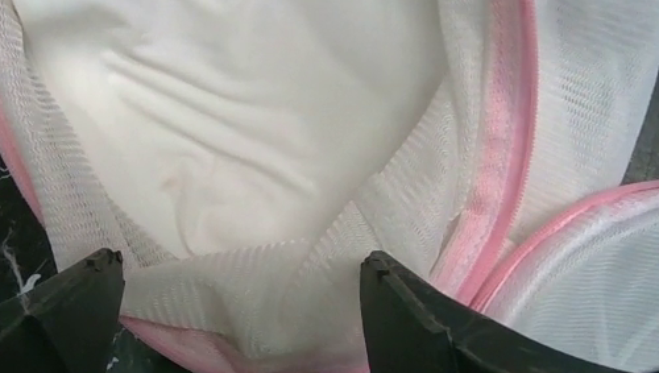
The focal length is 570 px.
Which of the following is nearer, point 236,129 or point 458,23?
point 458,23

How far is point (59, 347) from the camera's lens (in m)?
0.097

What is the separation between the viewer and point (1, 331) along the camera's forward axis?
0.083 meters

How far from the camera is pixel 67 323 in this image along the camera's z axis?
0.101 meters

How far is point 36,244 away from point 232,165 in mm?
90

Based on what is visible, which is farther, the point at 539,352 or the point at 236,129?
the point at 236,129

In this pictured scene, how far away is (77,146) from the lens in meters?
0.150

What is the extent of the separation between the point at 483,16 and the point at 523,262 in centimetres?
7.1

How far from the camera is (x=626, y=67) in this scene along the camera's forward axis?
0.175 meters

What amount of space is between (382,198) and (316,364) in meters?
0.050

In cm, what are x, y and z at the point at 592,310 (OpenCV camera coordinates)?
(8.2, 3.9, 18.9)

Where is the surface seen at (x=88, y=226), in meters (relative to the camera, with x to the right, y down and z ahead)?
(-0.066, 0.011, 0.150)

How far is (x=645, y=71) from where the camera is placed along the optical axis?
0.178 meters

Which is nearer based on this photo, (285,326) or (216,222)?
(285,326)

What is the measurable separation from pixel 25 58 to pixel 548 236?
0.504 feet

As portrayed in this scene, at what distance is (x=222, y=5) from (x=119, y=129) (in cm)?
5.0

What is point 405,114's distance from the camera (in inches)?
7.23

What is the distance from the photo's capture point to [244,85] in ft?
0.603

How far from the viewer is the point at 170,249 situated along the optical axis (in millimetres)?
172

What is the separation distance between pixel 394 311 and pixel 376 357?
0.022m

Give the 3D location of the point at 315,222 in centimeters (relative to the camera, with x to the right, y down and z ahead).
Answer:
(-0.5, 1.1, 18.5)

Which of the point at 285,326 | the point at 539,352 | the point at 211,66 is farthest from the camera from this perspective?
the point at 211,66

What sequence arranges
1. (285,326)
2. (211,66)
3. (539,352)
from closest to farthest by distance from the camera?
(539,352) → (285,326) → (211,66)
